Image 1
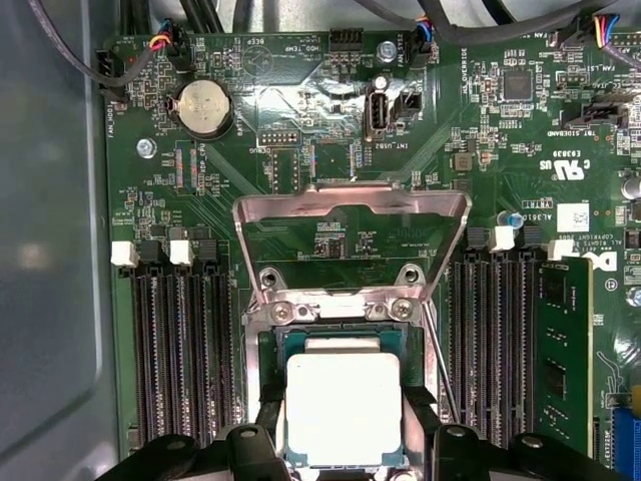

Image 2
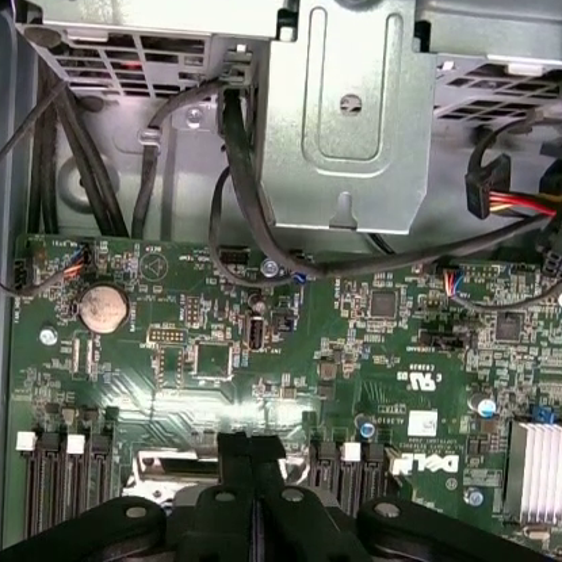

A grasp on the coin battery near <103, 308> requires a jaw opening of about 21 mm.
